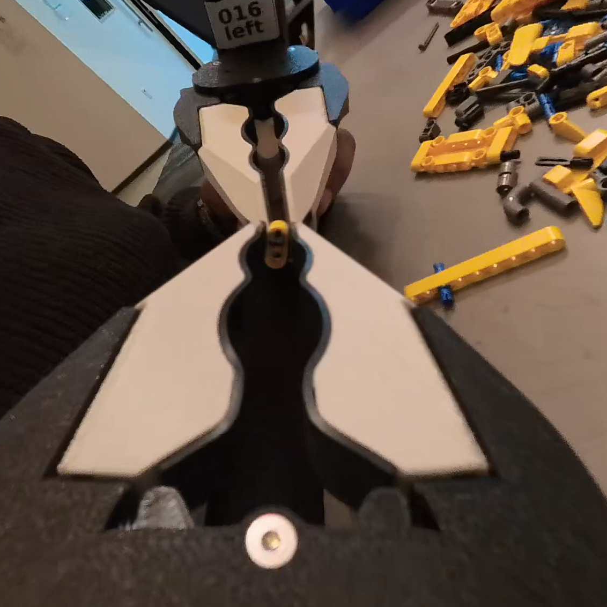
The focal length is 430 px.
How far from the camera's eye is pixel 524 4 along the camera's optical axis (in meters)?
0.27

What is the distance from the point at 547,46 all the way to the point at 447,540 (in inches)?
11.10

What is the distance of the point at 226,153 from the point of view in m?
0.18

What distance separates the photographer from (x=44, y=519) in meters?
0.06

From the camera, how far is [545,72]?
23.4 centimetres

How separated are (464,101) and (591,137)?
0.09 m

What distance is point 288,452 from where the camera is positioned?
204 millimetres

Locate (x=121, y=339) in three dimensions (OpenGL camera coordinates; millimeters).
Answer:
(-37, -7, -86)

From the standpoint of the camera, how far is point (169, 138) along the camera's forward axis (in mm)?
4178

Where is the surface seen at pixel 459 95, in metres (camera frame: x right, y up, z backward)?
(0.101, 0.138, -0.279)

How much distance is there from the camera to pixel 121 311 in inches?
3.69

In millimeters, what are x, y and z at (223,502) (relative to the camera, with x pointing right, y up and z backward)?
(-35, -83, -189)

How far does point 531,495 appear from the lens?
0.07m

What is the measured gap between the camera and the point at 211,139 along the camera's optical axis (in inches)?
7.48
